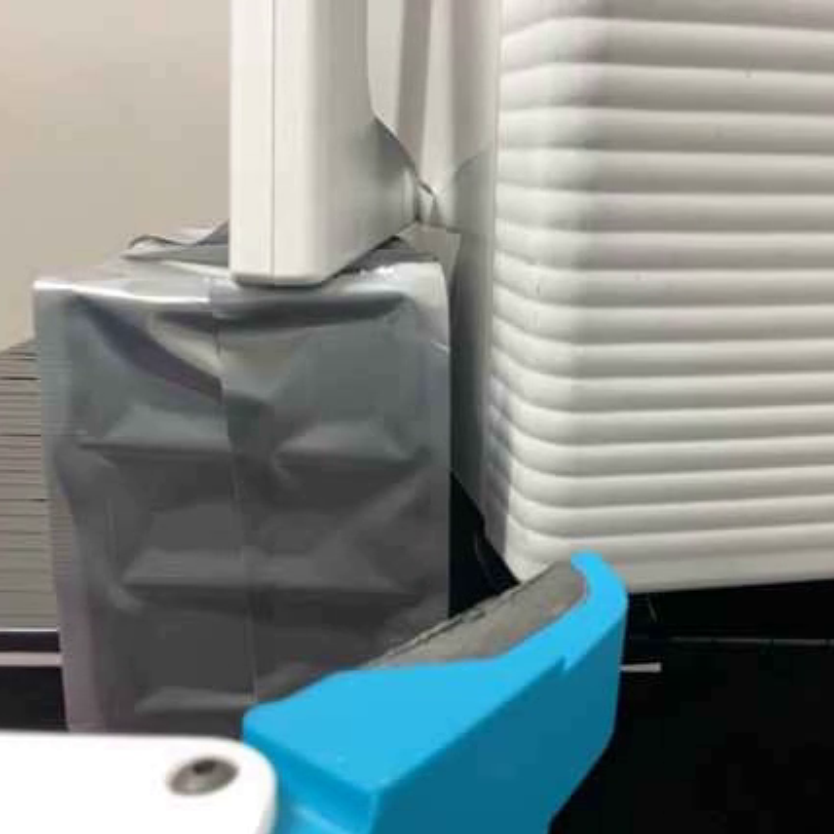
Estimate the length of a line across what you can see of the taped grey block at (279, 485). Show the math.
Real span ≈ 9.1 cm
Endpoints: (51, 494), (449, 479)
Span in the image = √((449 − 51)² + (494 − 479)²) = 398 px
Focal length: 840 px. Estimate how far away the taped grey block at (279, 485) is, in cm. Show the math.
Depth = focal length × real span / span in the image = 840 × 9.1 / 398 = 19.2 cm
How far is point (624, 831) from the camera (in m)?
0.489
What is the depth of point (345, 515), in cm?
20.4
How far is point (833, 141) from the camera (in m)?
0.175
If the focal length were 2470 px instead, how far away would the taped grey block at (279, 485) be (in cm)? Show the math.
Depth = focal length × real span / span in the image = 2470 × 9.1 / 398 = 56.5 cm
